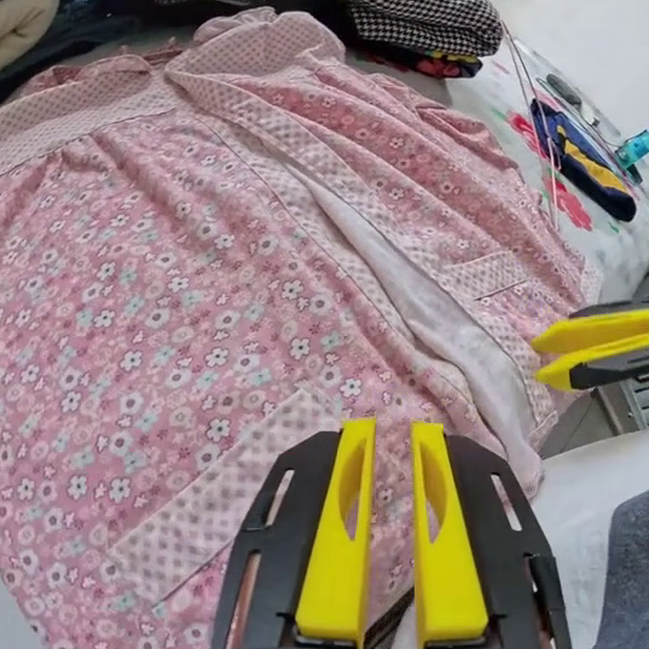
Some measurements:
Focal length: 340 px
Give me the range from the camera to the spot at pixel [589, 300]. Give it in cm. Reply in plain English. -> The camera sees the spot at pixel [589, 300] at a depth of 32.4 cm.
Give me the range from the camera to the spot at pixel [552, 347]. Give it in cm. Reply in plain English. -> The camera sees the spot at pixel [552, 347] at a depth of 22.9 cm.
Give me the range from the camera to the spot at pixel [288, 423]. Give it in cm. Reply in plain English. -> The camera sees the spot at pixel [288, 423] at a depth of 17.2 cm.
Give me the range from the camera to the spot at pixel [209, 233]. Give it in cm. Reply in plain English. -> The camera sees the spot at pixel [209, 233] at a depth of 22.0 cm.
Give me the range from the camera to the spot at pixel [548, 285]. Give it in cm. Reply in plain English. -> The camera sees the spot at pixel [548, 285] at a depth of 30.4 cm.
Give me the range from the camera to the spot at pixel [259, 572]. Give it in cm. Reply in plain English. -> The camera sees the spot at pixel [259, 572] at a depth of 6.1 cm.
